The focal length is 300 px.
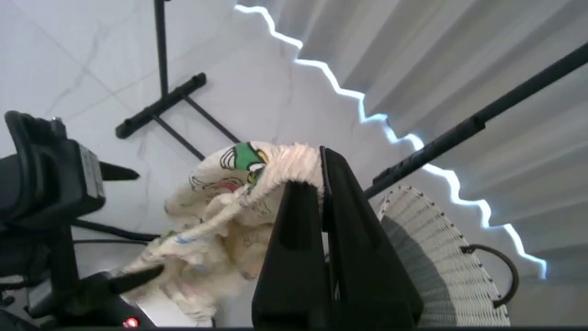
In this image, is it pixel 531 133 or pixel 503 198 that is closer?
pixel 531 133

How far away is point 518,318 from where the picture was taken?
1.223 metres

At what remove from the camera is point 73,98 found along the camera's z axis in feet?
3.314

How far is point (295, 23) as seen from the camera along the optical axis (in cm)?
146.6

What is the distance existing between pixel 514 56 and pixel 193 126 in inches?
43.92

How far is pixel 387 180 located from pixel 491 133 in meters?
0.730

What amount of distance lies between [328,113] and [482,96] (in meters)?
0.617

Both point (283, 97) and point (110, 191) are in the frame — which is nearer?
point (110, 191)

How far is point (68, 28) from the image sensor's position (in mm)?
1122

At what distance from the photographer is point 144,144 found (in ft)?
3.384

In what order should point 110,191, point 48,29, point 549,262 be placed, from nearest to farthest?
1. point 110,191
2. point 48,29
3. point 549,262

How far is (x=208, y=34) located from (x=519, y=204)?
61.42 inches

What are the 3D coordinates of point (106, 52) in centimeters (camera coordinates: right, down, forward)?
(-71.8, -44.4, 113.3)

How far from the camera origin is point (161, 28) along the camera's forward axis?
81.3 centimetres

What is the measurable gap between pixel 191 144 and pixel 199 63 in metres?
0.400

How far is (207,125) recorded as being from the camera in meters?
1.152

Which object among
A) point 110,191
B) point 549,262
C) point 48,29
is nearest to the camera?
point 110,191

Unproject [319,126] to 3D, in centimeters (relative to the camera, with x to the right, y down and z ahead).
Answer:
(12.7, -18.4, 134.1)

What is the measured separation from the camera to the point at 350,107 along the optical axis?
1.454 metres

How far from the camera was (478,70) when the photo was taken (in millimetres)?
1010

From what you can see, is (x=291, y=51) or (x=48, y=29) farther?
(x=291, y=51)

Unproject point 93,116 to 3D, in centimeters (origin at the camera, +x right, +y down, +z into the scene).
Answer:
(-68.2, -17.5, 100.9)

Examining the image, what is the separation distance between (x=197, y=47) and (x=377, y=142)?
931 millimetres
